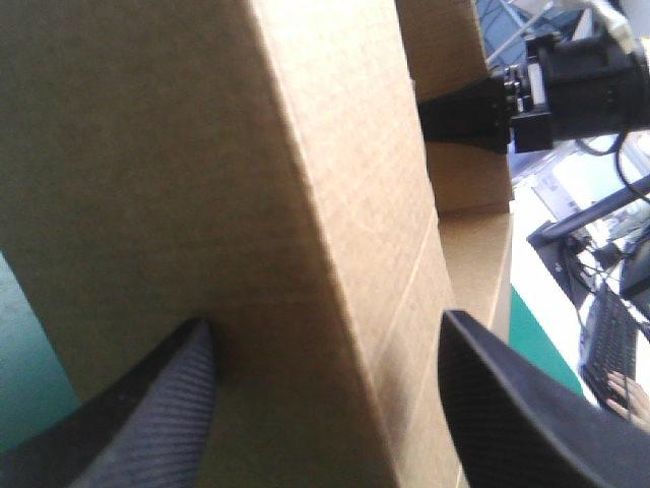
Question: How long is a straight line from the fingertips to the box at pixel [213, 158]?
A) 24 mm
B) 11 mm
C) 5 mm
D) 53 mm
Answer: D

